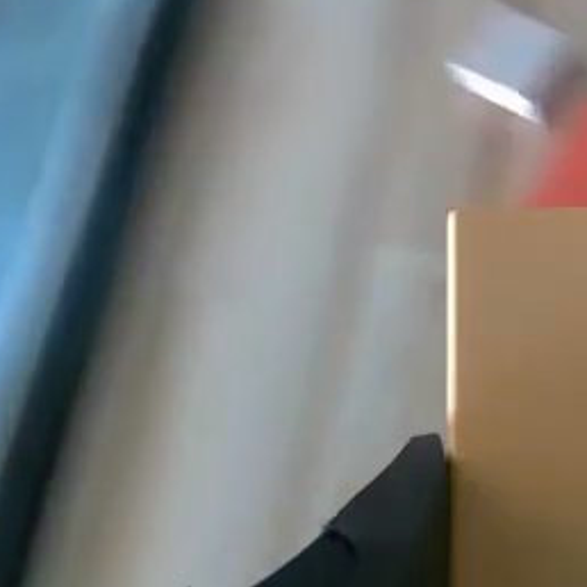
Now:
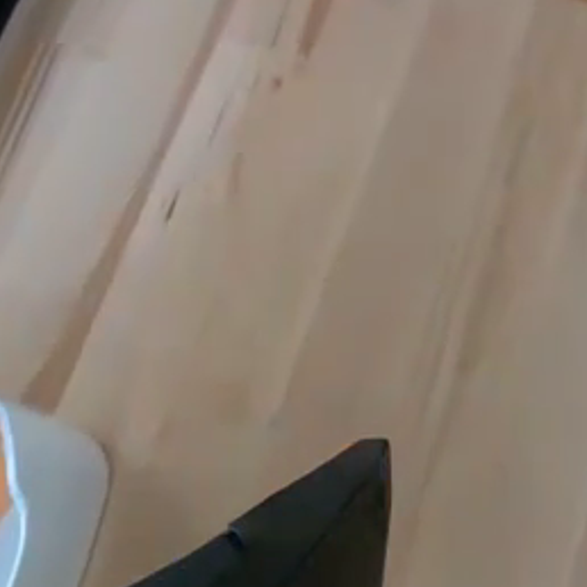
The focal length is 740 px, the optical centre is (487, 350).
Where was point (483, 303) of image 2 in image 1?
out of view
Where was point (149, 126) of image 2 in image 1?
[307, 378]
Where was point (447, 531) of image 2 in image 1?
out of view
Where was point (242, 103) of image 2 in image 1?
[415, 329]
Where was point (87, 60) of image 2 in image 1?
[225, 306]
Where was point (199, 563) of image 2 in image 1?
on the gripper
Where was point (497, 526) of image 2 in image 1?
out of view
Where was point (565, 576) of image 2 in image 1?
out of view
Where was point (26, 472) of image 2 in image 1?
out of view
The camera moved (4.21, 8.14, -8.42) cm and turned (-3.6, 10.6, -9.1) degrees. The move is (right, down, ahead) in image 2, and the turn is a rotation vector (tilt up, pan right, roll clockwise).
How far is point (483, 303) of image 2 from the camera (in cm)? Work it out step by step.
In image 1: out of view, so can't triangulate
Depth by eye ≈ 31.7 cm
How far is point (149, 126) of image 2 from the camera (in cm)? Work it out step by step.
In image 1: (307, 378)
Lens distortion: small
With the camera's turn undone = (307, 378) rotated by (3.6, -10.6, 9.1) degrees = (155, 290)
Parallax in y = 290 - 126 = 164 px
Pixels from centre = 290 - 350 = -60 px
Depth = (focal length * move down - pixels from centre * move ahead) / parallax = (740 * 8.14 - (-60) * (-8.42)) / 164 = (6023.6 - 505.2) / 164 = 5518.4 / 164 = 33.6 cm
